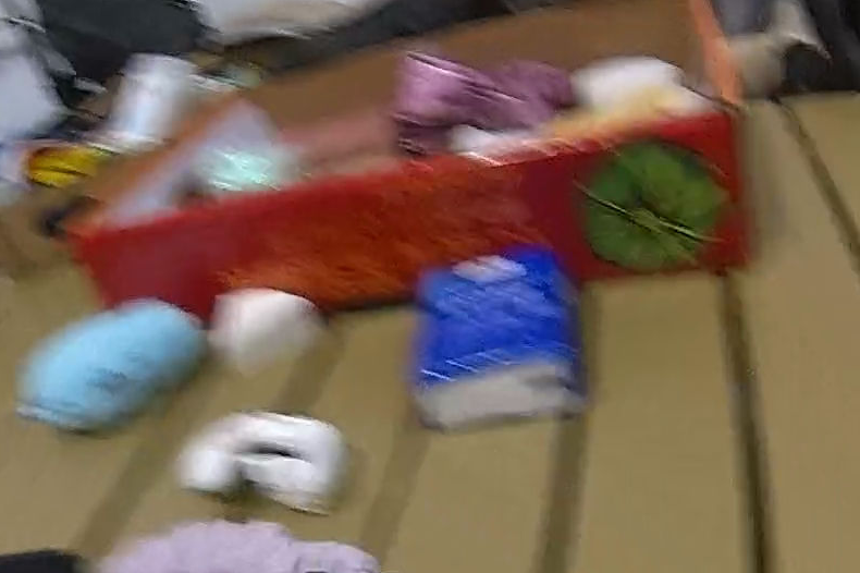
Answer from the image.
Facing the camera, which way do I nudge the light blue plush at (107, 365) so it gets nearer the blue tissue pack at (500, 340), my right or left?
Left
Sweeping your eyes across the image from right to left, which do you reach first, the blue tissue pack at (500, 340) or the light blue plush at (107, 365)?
The blue tissue pack
